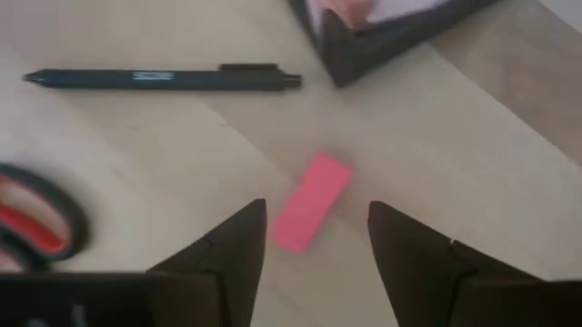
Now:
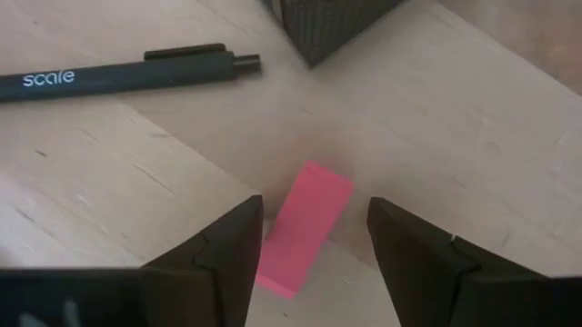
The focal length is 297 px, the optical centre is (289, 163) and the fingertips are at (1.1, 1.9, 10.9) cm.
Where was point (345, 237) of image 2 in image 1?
[343, 214]
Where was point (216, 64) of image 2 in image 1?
[270, 79]
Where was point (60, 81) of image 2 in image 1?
[159, 78]
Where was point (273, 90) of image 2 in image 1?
[309, 101]
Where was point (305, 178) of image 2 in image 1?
[316, 164]
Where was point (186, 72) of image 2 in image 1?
[249, 81]
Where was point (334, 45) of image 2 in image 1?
[357, 75]
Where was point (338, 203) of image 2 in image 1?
[342, 185]
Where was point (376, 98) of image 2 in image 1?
[382, 115]
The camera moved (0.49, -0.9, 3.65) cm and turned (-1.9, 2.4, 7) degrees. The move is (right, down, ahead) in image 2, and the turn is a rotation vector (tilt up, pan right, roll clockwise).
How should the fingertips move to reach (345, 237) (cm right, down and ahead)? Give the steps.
In image 1: (343, 214)
Lens distortion: small
Corrected for the turn = (343, 214) rotated by (1.9, -2.4, -7) degrees = (335, 198)
Shift in y = 198 - 237 = -39 px
Pixels from centre = 198 - 163 = 35 px
Depth = (focal length * move down - pixels from centre * move ahead) / shift = (297 * (-0.9) - 35 * 3.65) / (-39) = (-267.3 - 127.75) / (-39) = -395.05 / (-39) = 10.1 cm
Right of the camera = (x - centre x) * depth / focal length = (345 - 289) * 10.1 / 297 = 1.9 cm
Down from the camera = (y - centre y) * depth / focal length = (237 - 163) * 10.1 / 297 = 2.5 cm
Offset = (right, down, depth) - fingertips = (1.9, 2.5, 10.1) - (1.1, 1.9, 10.9) = (0.8, 0.6, -0.8) cm
Between the fingers? yes
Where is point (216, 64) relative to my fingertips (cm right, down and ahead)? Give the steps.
In image 1: (270, 79)
Lens distortion: small
Corrected for the turn = (270, 79) rotated by (1.9, -2.4, -7) degrees = (246, 72)
Shift in x = 246 - 216 = 30 px
Pixels from centre = 246 - 289 = -43 px
Depth = (focal length * move right - pixels from centre * move ahead) / shift = (297 * 0.49 - (-43) * 3.65) / 30 = (145.53 - (-156.95)) / 30 = 302.48 / 30 = 10.1 cm
Right of the camera = (x - centre x) * depth / focal length = (216 - 289) * 10.1 / 297 = -2.5 cm
Down from the camera = (y - centre y) * depth / focal length = (64 - 163) * 10.1 / 297 = -3.4 cm
Offset = (right, down, depth) - fingertips = (-2.5, -3.4, 10.1) - (1.1, 1.9, 10.9) = (-3.6, -5.3, -0.8) cm
Between the fingers? no
